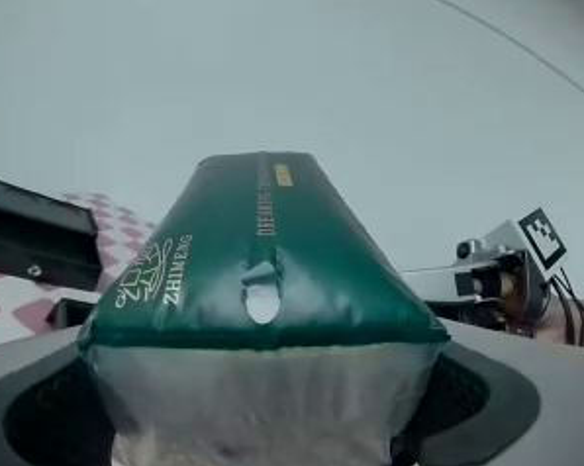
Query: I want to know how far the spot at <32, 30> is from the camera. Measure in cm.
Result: 89.5
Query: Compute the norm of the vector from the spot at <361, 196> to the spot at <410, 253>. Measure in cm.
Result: 28.3
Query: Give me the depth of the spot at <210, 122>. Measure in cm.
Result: 100.4
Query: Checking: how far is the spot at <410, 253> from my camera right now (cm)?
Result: 109.2
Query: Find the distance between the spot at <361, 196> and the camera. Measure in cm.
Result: 105.5
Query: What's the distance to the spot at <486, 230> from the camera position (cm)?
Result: 108.9
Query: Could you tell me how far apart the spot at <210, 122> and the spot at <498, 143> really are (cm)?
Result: 113.8
